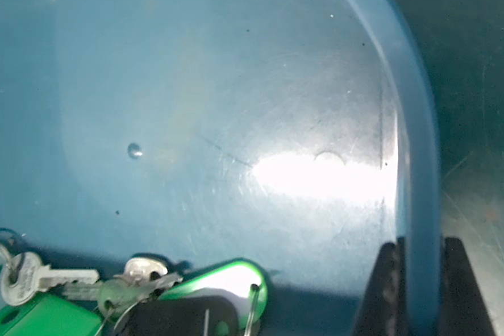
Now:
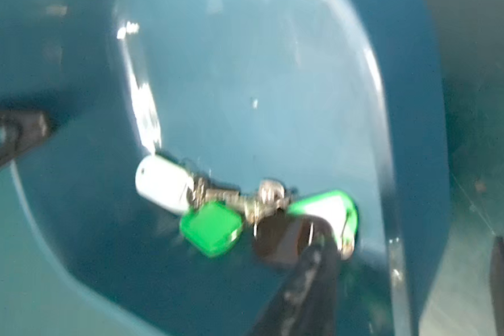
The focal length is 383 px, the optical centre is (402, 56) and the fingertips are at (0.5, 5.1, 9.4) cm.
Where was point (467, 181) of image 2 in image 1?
[472, 208]
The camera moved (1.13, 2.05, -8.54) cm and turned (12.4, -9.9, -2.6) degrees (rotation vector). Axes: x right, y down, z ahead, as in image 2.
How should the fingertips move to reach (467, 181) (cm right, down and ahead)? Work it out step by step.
Match in image 1: (472, 208)
Lens distortion: small
Corrected for the turn = (472, 208) rotated by (-12.4, 9.9, 2.6) degrees = (547, 332)
Shift in y = 332 − 181 = 151 px
Pixels from centre = 332 − 56 = 276 px
Depth = (focal length × move down − pixels from centre × move ahead) / shift = (383 × 2.05 − 276 × (-8.54)) / 151 = (785.15 − (-2357.04)) / 151 = 3142.19 / 151 = 20.8 cm
Right of the camera ≈ 3.5 cm
Down from the camera ≈ 6.3 cm
Offset = (right, down, depth) − fingertips = (3.5, 6.3, 20.8) − (0.5, 5.1, 9.4) = (3.0, 1.2, 11.4) cm
Between the fingers? no
